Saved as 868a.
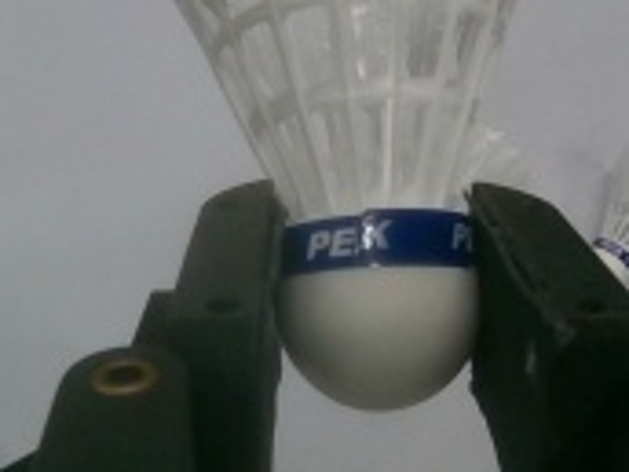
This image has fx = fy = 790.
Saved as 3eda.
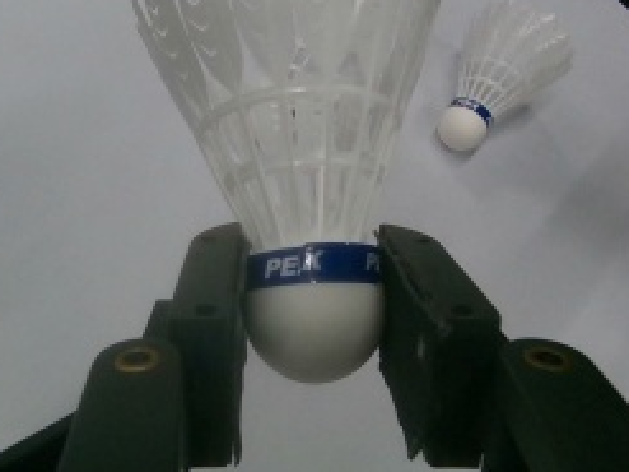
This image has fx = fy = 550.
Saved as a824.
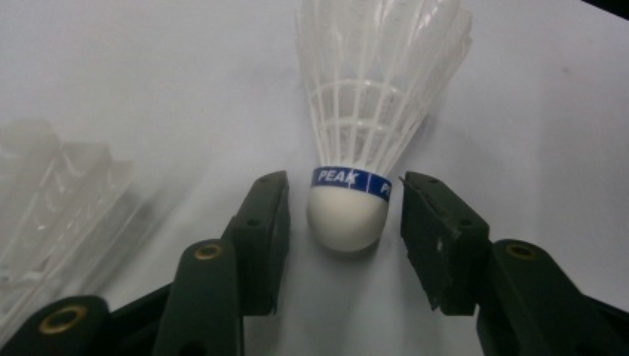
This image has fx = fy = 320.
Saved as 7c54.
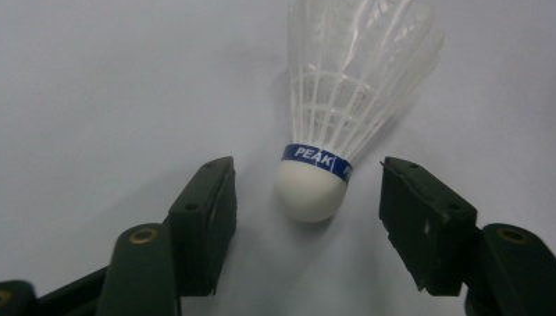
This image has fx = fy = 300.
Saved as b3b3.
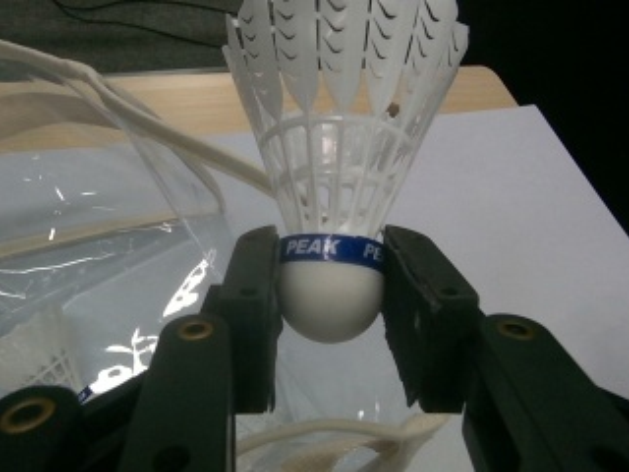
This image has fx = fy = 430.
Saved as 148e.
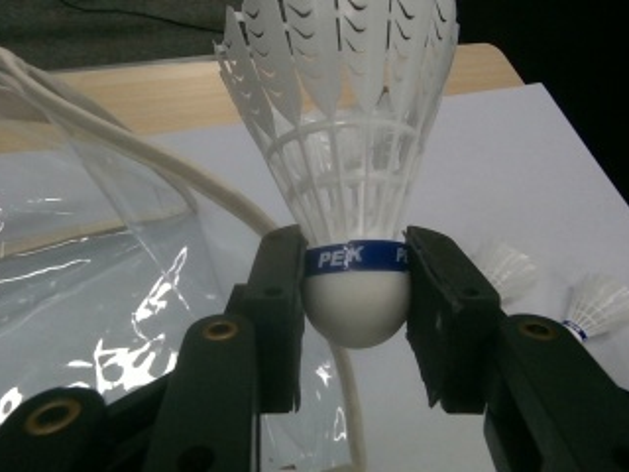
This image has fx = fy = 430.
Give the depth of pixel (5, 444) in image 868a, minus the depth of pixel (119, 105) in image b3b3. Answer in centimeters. 12.6 cm
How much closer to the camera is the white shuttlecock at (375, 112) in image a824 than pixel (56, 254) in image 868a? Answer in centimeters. 25.2 cm
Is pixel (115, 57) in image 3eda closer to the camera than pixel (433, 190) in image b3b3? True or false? true
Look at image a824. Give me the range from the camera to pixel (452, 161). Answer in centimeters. 13.6 cm
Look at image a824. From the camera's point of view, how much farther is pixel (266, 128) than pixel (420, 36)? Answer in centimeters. 4.3 cm
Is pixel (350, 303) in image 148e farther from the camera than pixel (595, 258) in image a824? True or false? false
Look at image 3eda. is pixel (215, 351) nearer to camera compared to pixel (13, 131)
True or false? true
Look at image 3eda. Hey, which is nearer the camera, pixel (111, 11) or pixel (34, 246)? pixel (34, 246)
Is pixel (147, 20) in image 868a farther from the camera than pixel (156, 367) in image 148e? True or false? true
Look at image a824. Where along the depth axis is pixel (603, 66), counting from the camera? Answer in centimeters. 18.9 cm
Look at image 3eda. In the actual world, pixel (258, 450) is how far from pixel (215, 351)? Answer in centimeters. 16.7 cm
